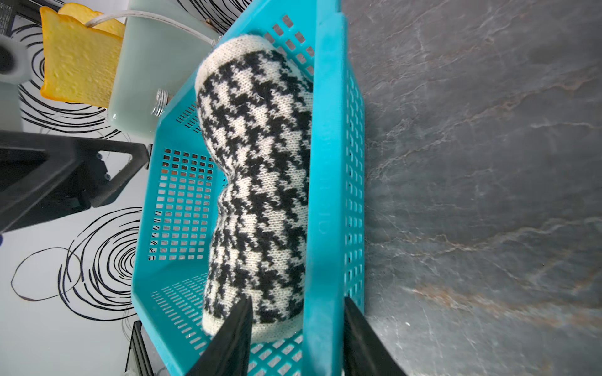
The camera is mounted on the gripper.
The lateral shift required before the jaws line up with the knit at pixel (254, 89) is 3.3cm left.
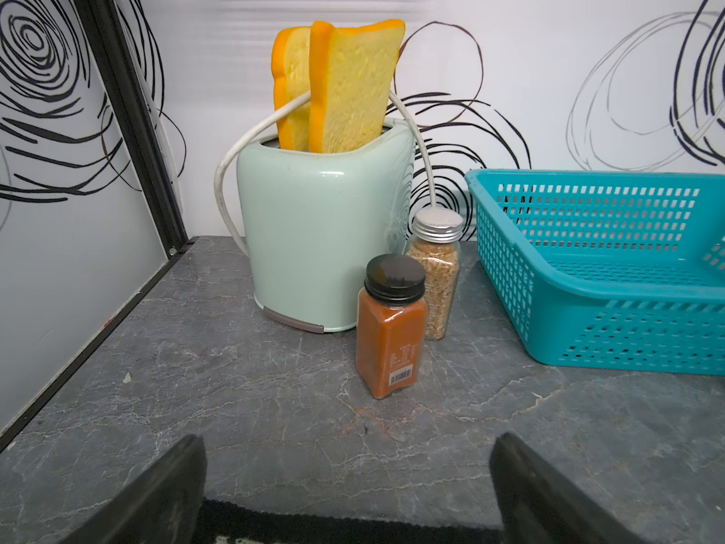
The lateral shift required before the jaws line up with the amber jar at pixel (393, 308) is 3.1cm right.
